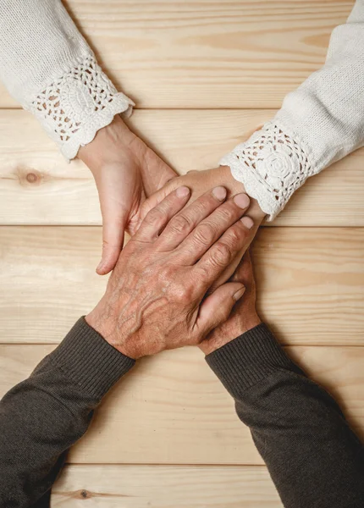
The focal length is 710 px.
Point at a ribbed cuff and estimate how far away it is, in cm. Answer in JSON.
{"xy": [248, 360], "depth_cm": 72.6}
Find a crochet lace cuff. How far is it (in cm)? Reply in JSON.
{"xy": [78, 106], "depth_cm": 70.7}
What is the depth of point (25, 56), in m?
0.712
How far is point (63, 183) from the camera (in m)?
0.765
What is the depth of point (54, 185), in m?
0.765
